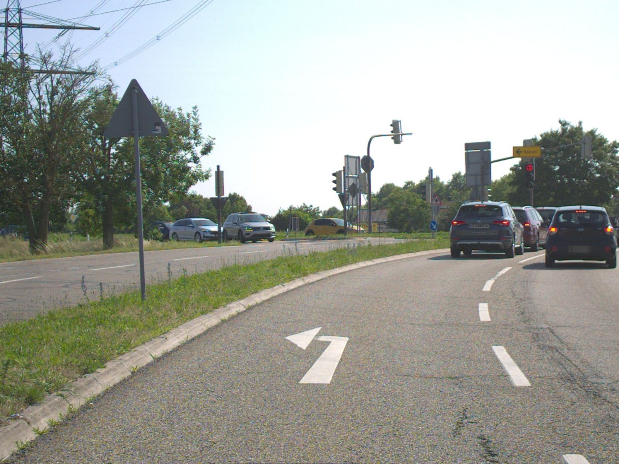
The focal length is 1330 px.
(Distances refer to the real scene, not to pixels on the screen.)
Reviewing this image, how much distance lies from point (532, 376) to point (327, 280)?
532 inches

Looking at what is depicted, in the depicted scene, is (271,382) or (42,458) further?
(271,382)

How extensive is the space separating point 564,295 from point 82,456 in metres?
14.9

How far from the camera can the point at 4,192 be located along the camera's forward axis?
40650mm

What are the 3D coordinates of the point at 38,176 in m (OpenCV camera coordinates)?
(-8.53, -1.74, 41.69)

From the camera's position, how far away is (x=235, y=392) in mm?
10409

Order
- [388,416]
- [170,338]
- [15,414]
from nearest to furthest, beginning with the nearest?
[15,414], [388,416], [170,338]

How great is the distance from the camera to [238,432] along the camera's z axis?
28.2 feet

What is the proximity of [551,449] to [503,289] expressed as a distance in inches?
576

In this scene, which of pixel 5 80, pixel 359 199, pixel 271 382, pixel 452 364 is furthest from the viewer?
pixel 359 199

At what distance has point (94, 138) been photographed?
139 ft

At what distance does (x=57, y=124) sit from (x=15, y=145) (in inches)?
79.2

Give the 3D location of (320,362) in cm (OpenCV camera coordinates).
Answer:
(11, 120, 1228)

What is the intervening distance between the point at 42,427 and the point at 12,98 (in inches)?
1354

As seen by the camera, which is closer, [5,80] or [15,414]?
[15,414]

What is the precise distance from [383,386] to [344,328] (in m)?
4.93

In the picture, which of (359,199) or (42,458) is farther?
(359,199)

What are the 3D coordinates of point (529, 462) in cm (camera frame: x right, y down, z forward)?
(128, 133, 773)

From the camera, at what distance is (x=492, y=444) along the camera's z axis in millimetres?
8335

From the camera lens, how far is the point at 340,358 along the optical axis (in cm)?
1262

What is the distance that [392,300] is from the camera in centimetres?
2002

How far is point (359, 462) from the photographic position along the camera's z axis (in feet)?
25.3

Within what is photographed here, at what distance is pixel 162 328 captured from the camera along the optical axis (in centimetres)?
1408
